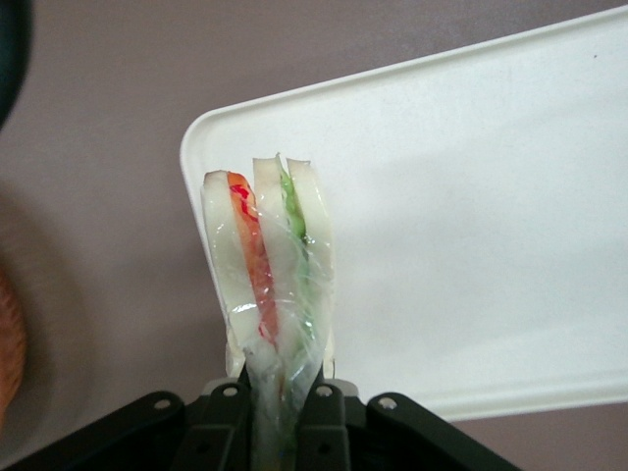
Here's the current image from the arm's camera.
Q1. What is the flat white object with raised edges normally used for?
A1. It is used for holding or carrying things such as food.

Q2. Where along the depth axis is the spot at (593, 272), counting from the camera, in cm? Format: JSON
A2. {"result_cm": 26.9}

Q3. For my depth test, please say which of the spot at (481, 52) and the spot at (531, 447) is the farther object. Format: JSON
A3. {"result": "spot at (531, 447)"}

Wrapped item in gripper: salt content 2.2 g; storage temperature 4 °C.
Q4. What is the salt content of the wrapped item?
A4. 2.2 g

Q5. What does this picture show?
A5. A black gripper holds a plastic-wrapped sandwich with red and green fillings over the edge of a white tray on a plain brownish-grey surface.

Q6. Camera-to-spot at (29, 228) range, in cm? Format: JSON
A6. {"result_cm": 31.1}

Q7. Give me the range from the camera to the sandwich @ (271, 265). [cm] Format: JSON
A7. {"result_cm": 13.8}

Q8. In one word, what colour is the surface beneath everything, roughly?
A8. Brownish-grey

